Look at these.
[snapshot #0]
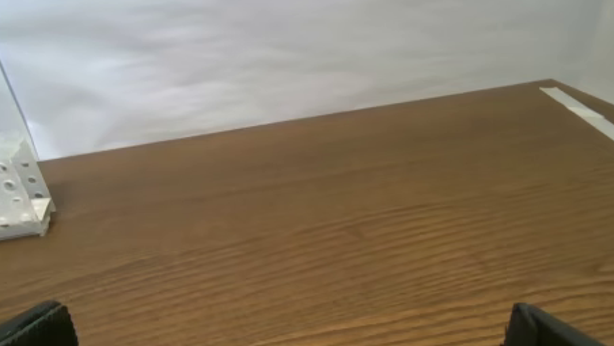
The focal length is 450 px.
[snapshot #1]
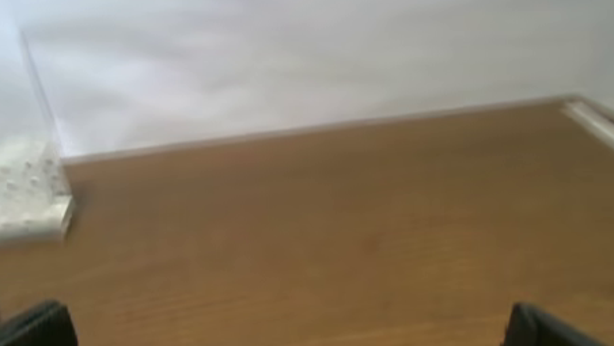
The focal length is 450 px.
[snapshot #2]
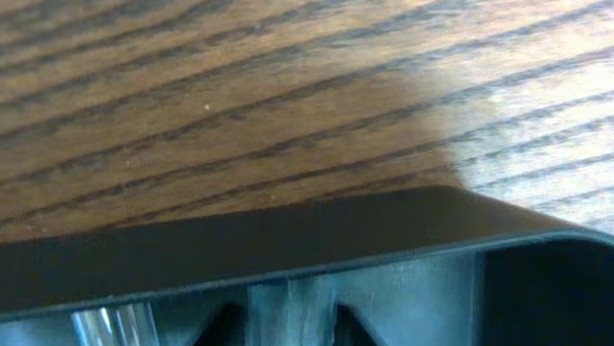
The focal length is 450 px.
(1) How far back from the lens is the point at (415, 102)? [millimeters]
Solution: Around 102 millimeters.
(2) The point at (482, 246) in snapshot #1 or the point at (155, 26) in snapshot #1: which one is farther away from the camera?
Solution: The point at (155, 26) in snapshot #1.
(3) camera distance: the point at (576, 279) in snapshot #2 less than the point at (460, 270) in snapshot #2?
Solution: yes
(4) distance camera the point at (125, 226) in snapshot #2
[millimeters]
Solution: I'd estimate 101 millimeters.
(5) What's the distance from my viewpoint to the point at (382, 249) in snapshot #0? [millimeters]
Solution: Maybe 393 millimeters.
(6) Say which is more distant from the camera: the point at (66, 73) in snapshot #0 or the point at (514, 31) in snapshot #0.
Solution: Probably the point at (514, 31) in snapshot #0.
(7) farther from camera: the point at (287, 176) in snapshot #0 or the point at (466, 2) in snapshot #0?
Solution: It would be the point at (466, 2) in snapshot #0.
